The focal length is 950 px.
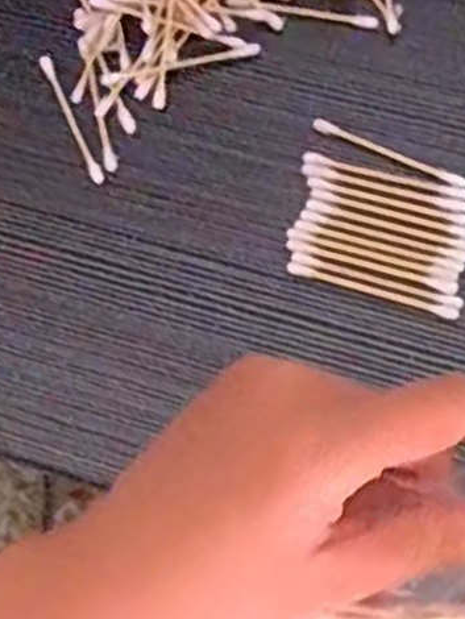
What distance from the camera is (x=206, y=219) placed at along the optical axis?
1.295ft

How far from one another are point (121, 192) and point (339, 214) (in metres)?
0.09

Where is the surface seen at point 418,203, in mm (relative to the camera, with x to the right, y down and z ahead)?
(77, -44, 387)

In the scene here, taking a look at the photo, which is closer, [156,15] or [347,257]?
[347,257]

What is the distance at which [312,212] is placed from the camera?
39.0cm

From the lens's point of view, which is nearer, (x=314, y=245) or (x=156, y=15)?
(x=314, y=245)

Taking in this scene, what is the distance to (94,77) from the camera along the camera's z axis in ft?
1.41

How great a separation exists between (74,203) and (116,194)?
0.02 metres

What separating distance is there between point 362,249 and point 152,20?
0.14 m

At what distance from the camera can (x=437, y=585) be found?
0.25 meters

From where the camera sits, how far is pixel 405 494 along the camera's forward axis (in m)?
0.25

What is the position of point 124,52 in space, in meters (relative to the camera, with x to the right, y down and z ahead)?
(-0.049, -0.118, 0.431)

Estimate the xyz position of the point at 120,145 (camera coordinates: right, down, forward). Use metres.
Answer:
(-0.048, -0.072, 0.415)

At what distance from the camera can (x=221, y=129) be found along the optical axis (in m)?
0.41

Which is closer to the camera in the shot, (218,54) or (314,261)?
(314,261)

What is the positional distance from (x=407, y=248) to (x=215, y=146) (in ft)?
0.31

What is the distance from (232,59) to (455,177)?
0.12 meters

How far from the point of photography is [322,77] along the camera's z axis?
41.6cm

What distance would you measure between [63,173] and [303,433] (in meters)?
0.23

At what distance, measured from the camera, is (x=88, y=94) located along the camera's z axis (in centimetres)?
42.7

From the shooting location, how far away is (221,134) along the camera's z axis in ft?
1.34
